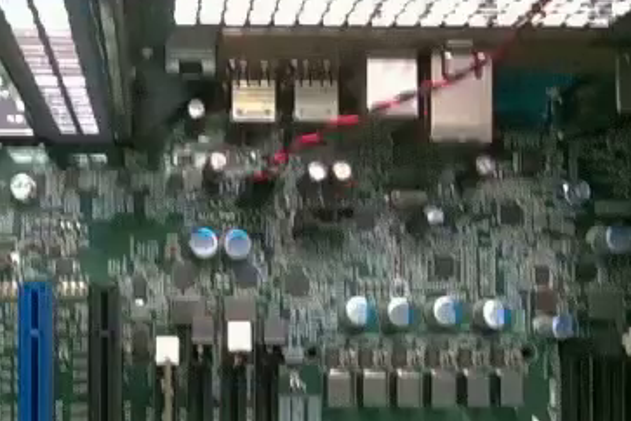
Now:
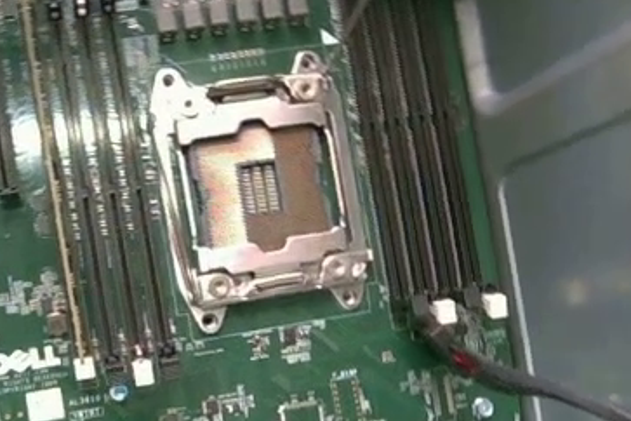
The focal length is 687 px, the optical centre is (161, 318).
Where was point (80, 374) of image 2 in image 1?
out of view
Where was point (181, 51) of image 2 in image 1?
[350, 420]
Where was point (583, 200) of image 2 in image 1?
out of view
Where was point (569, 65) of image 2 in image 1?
out of view
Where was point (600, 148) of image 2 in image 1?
out of view
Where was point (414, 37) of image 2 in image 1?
out of view
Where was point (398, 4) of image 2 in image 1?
out of view
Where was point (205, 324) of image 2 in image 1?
out of view
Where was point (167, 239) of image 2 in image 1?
out of view
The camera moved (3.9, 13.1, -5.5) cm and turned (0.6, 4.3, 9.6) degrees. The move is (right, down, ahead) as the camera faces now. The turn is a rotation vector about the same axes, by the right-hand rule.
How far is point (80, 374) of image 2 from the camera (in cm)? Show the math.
In image 1: out of view, so can't triangulate
Depth ≈ 24.1 cm
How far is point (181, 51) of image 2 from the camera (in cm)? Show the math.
In image 1: (350, 420)
Lens distortion: small
Without the rotation = (350, 420) rotated by (-0.6, -4.3, -9.6) degrees = (311, 397)
Shift in y = 397 - 51 = 346 px
Pixels from centre = 397 - 318 = 79 px
Depth = (focal length × move down - pixels from centre × move ahead) / shift = (687 × 13.1 - 79 × (-5.5)) / 346 = (8999.7 - (-434.5)) / 346 = 9434.2 / 346 = 27.3 cm
